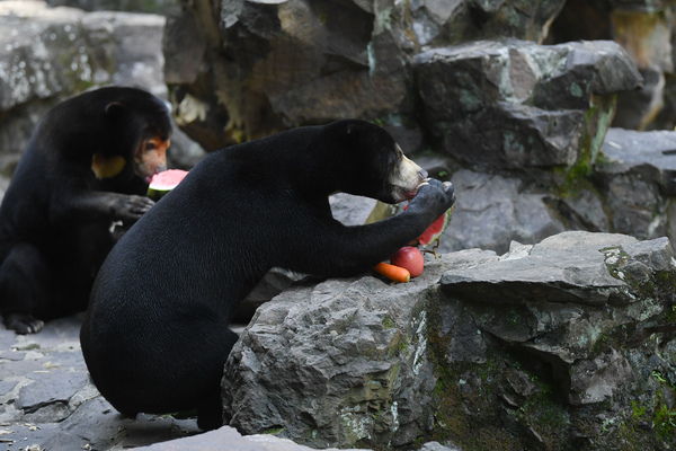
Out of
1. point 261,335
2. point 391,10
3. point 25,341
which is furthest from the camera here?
point 391,10

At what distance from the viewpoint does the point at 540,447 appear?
605 cm

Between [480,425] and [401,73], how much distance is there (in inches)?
266

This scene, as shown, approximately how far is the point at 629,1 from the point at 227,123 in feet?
18.9

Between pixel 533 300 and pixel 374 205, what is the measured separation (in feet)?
11.5

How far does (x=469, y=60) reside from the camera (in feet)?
39.4

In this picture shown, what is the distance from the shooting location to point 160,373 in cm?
635

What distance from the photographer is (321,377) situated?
18.3ft

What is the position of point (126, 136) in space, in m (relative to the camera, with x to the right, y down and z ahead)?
(-1.57, -0.66, 10.93)

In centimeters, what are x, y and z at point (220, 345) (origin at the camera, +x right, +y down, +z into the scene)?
(-51, 52, 642)

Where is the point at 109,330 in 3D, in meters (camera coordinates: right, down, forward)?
(-0.99, 0.46, 6.41)

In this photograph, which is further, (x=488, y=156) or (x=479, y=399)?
(x=488, y=156)

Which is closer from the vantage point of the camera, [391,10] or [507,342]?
[507,342]

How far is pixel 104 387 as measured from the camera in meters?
6.64

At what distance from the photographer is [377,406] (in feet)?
19.1

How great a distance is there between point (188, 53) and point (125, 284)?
8.15 m

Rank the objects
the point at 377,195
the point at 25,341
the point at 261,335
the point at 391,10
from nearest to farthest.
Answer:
the point at 261,335, the point at 377,195, the point at 25,341, the point at 391,10

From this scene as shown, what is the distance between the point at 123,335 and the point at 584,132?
6904 millimetres

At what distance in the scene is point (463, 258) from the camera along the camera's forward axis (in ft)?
24.2

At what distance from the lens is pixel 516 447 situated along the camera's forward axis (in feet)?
20.1

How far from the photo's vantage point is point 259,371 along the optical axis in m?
5.73

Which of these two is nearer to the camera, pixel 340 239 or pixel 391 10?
pixel 340 239

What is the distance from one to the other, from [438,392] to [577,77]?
6.35 m
